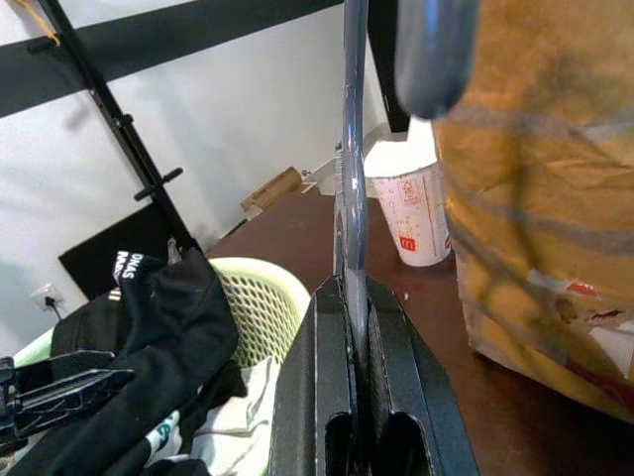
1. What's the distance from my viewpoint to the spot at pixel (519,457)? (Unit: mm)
About 257 millimeters.
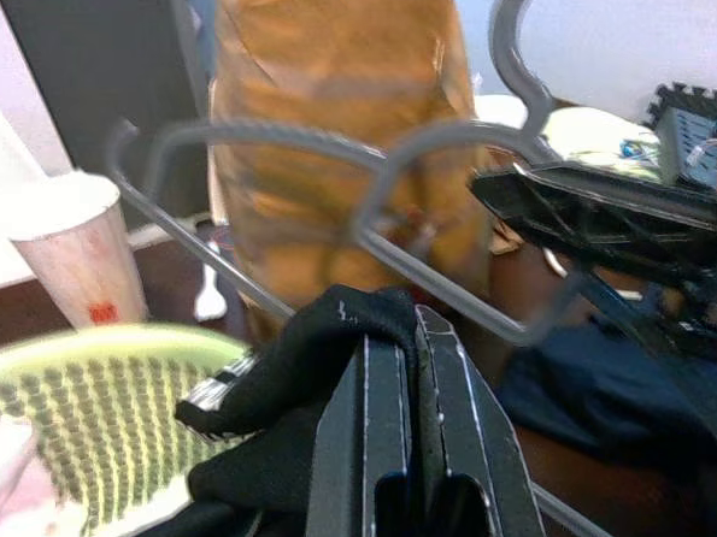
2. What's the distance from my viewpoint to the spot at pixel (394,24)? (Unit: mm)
About 201 millimeters.
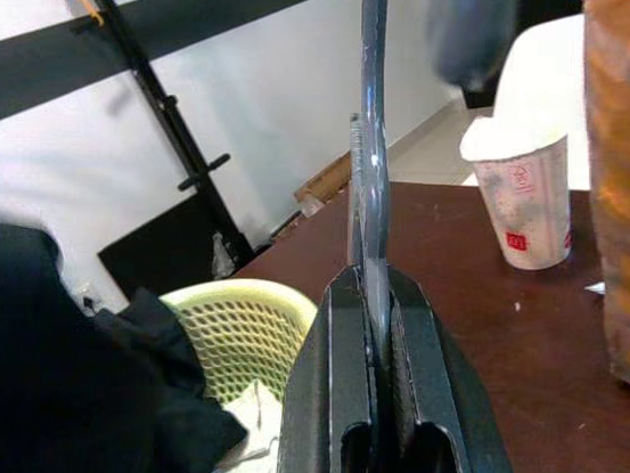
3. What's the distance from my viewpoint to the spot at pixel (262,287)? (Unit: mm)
About 397 millimeters.
